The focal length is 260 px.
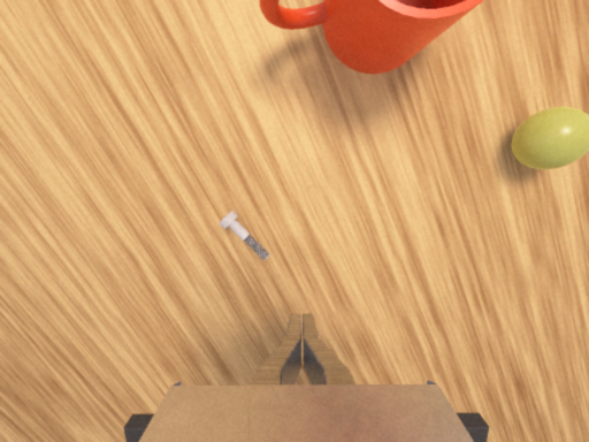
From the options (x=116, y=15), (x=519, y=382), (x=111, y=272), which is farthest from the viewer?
(x=519, y=382)

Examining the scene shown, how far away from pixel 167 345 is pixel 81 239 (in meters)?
0.125

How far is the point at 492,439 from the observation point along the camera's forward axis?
0.910 feet

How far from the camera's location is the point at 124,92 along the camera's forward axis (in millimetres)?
191

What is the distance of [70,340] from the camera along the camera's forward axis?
0.836ft

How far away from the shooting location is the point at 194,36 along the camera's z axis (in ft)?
0.590

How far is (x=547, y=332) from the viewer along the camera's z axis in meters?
0.239

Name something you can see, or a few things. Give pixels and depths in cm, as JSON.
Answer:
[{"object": "bolt", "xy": [244, 234], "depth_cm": 20.8}, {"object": "ball", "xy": [552, 138], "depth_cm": 15.9}]

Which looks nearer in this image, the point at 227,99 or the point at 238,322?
the point at 227,99

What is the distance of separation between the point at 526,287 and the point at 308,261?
0.190m

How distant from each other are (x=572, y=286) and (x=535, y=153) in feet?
0.468

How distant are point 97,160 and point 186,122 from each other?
80 millimetres

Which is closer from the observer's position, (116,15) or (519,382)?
(116,15)

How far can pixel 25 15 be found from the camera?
17.9 centimetres

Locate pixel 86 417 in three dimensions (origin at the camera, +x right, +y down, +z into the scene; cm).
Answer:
(-22.5, 21.3, 28.3)

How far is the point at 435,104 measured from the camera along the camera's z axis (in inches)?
7.40

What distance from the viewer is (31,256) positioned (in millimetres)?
230

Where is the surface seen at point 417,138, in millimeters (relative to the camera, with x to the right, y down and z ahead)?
(92, -61, 195)
